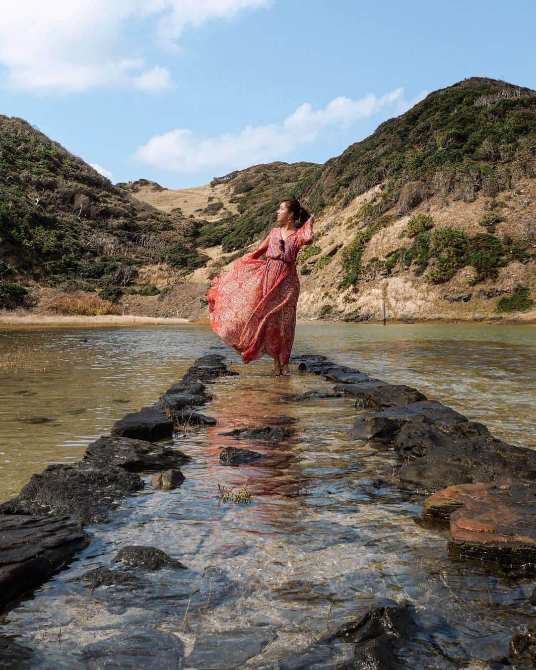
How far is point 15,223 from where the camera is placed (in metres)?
51.7

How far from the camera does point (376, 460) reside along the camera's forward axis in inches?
190

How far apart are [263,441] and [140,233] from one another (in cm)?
7192

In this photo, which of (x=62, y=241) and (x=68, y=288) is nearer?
(x=68, y=288)

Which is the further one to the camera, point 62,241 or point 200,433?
point 62,241

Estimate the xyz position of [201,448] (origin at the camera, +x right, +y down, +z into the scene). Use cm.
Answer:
(-60, 101, 528)

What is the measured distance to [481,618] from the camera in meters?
2.30

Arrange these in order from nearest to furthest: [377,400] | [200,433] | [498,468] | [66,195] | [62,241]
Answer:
[498,468] < [200,433] < [377,400] < [62,241] < [66,195]

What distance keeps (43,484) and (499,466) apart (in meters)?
3.04

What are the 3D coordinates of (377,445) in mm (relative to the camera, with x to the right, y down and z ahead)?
(998, 1007, 5371)

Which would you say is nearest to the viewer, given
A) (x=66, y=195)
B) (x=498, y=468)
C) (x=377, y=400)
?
(x=498, y=468)

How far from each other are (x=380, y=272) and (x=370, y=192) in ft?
43.2

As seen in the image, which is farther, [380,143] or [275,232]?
[380,143]

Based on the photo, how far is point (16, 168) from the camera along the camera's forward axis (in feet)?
218

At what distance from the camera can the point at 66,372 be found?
11.2 meters

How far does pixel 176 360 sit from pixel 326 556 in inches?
448

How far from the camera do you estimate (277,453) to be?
16.3ft

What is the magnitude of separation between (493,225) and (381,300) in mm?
8963

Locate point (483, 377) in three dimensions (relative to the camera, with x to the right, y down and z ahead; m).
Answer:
(3.59, 0.72, 9.88)

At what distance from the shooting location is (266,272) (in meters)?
9.71

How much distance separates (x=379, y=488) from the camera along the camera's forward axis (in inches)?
158

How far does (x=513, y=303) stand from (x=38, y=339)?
26353 millimetres

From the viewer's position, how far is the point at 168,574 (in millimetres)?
2697
